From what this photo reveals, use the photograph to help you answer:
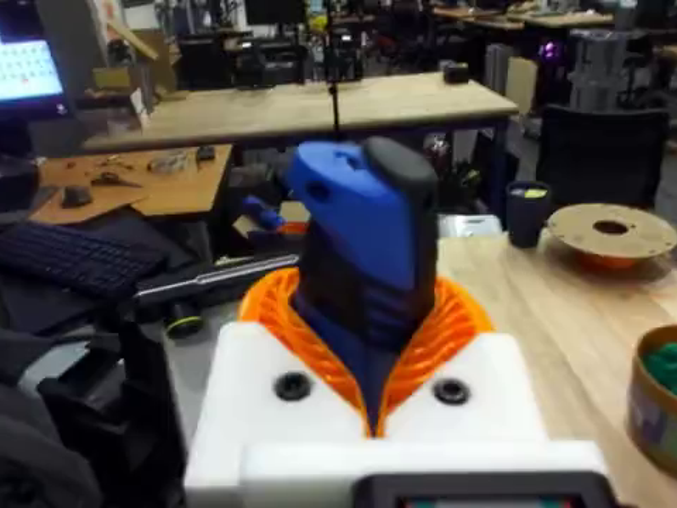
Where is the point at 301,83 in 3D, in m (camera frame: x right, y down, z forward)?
(-0.216, -0.994, 3.009)

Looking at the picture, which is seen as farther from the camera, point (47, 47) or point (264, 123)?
point (264, 123)

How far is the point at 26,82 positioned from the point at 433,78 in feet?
6.720

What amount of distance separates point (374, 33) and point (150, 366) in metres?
5.416

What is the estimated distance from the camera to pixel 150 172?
5.779 feet

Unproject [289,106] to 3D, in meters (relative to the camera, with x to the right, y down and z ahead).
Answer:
(-0.236, -0.722, 2.523)

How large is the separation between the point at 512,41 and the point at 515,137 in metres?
1.040

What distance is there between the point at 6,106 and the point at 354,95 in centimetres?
153.9

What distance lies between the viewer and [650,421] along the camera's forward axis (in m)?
0.493

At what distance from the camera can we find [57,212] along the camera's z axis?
1505mm

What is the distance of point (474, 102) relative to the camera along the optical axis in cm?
240.4

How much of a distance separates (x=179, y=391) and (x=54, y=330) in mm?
620

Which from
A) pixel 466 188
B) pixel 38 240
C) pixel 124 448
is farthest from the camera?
pixel 466 188

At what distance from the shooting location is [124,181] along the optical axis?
1707mm

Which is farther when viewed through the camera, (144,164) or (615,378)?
(144,164)

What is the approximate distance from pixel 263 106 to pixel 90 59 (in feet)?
3.561

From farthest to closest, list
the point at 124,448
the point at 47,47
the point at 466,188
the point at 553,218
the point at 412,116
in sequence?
the point at 466,188 → the point at 412,116 → the point at 47,47 → the point at 553,218 → the point at 124,448

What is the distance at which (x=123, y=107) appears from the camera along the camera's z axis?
2.362 metres

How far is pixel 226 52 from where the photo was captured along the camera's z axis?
319.6 centimetres

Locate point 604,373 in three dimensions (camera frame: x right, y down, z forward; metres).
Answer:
(0.330, 0.148, 0.629)

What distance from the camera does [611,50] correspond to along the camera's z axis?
3382mm

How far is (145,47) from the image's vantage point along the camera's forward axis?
284.5 cm

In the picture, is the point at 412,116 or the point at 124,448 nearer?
the point at 124,448
